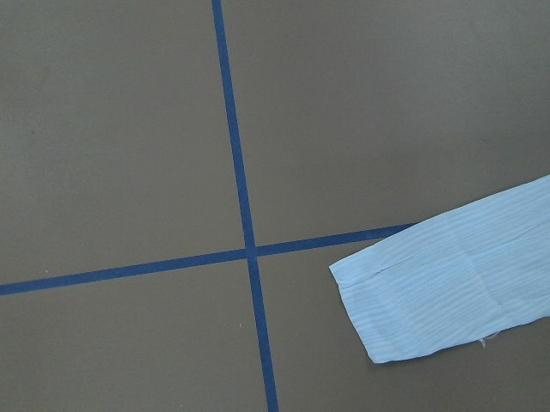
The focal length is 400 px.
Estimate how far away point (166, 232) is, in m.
0.396
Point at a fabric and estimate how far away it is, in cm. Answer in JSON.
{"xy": [462, 276], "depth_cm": 38.7}
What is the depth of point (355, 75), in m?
0.427
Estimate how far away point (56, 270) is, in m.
0.390
